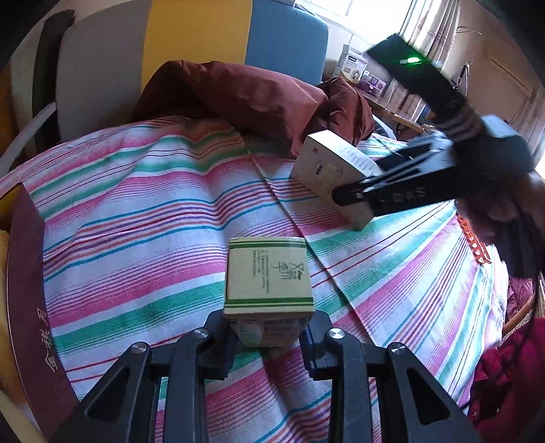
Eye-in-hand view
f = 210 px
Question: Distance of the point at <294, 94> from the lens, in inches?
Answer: About 8.3 inches from the camera.

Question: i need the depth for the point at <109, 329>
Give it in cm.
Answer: That's 8.8 centimeters.

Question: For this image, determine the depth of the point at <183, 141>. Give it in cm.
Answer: 20.3 centimeters or so.

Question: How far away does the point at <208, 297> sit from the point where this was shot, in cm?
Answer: I'd estimate 12.2 centimeters.

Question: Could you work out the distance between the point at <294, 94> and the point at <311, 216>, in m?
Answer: I get 0.159 meters.

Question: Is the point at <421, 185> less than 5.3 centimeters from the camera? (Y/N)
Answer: N

